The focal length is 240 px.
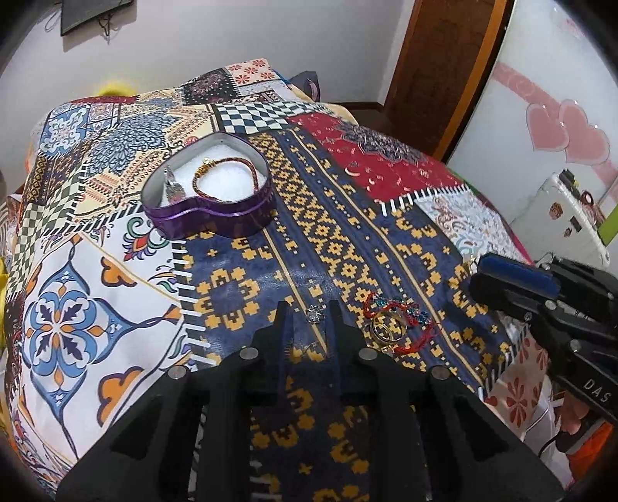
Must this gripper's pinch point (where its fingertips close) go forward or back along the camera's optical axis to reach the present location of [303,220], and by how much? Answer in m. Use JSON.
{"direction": "forward", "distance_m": 0.042}

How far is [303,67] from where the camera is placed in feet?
4.06

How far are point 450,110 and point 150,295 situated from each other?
6.158ft

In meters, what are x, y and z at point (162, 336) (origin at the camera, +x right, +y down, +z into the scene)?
(-0.086, 0.051, 0.113)

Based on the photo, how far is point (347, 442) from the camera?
8.7cm

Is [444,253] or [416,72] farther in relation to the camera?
[416,72]

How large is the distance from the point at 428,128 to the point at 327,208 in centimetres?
183.3

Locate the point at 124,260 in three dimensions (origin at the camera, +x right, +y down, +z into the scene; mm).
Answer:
(-137, 9, 137)

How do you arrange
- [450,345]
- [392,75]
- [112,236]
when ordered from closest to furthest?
1. [450,345]
2. [112,236]
3. [392,75]

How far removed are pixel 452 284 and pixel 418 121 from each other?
1.91 metres

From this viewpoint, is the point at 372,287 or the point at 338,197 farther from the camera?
the point at 338,197

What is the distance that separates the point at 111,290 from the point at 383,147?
0.953 ft

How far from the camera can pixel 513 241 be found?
206mm

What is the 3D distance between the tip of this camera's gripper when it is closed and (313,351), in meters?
0.02

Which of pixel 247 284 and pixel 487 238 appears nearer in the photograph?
pixel 247 284

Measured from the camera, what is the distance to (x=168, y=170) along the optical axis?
0.518ft

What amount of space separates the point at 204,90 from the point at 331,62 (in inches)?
50.43

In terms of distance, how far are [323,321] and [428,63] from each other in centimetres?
197.8

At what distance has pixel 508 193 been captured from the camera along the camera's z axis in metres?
0.74

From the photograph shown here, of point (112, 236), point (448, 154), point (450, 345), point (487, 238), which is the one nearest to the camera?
point (450, 345)

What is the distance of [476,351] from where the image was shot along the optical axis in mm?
118

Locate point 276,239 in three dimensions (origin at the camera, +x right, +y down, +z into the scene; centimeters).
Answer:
(-2.3, -0.7, 16.3)

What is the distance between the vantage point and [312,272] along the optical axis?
0.15 metres

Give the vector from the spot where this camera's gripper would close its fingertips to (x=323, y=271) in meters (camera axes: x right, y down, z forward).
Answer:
(0.009, -0.021, 0.017)

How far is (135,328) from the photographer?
0.11 m

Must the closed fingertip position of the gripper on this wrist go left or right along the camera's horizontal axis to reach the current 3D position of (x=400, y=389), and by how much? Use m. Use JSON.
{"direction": "right", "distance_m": 0.028}

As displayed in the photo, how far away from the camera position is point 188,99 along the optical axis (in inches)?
19.05
